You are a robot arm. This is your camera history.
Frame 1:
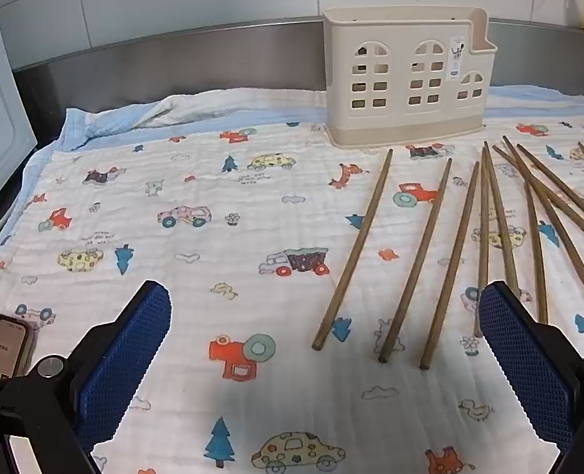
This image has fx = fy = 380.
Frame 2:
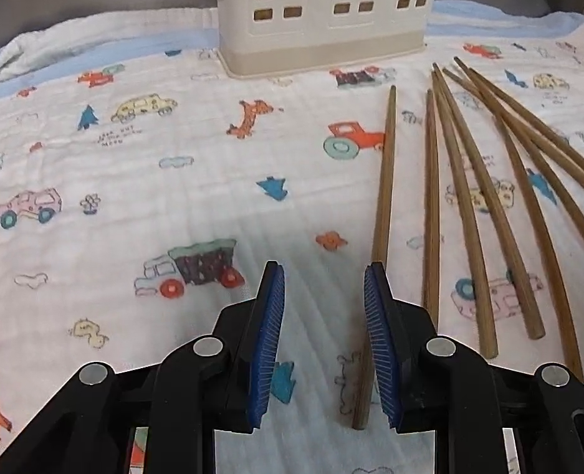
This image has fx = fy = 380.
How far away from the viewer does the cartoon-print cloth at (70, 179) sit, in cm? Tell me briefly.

Depth: 21.3 cm.

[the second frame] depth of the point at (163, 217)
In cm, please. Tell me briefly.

It's 20.0 cm away.

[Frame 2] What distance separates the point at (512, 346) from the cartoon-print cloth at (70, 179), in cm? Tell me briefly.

I'd say 26.6 cm.

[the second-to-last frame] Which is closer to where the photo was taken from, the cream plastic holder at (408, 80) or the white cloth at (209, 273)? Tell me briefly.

The white cloth is the nearer one.

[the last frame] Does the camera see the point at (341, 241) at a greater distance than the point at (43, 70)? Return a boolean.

false

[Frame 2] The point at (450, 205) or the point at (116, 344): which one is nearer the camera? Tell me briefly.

the point at (116, 344)

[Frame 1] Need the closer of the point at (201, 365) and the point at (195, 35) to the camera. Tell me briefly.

The nearer one is the point at (201, 365).

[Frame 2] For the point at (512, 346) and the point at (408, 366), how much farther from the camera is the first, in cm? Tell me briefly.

The point at (512, 346) is farther by 8.2 cm.

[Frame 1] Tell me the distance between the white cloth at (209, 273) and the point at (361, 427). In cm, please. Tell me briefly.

I get 16.5 cm.

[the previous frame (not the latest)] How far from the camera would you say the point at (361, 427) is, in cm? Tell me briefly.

About 20.6 cm.

